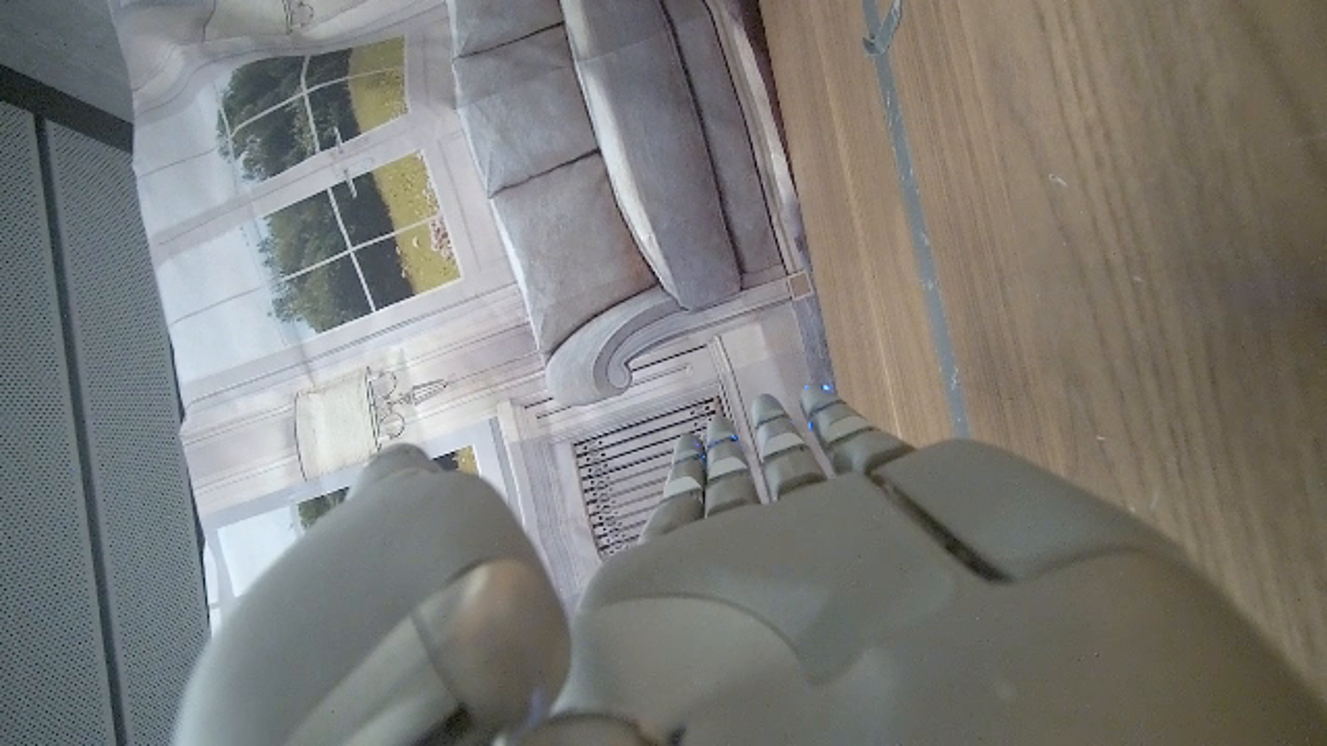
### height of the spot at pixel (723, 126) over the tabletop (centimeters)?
Its height is 6.8 centimetres.

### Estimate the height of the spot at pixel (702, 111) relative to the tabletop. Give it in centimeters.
It's 8.7 centimetres up.

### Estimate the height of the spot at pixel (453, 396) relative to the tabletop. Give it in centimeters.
Its height is 44.5 centimetres.

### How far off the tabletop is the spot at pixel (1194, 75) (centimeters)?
Its height is 0.0 centimetres.

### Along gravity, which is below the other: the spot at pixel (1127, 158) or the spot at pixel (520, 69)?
It's the spot at pixel (1127, 158).

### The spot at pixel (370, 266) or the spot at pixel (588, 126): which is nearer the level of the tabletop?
It's the spot at pixel (588, 126).

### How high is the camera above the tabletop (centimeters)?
The camera is at 12.0 centimetres.

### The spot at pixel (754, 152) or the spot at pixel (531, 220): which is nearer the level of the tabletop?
It's the spot at pixel (754, 152).

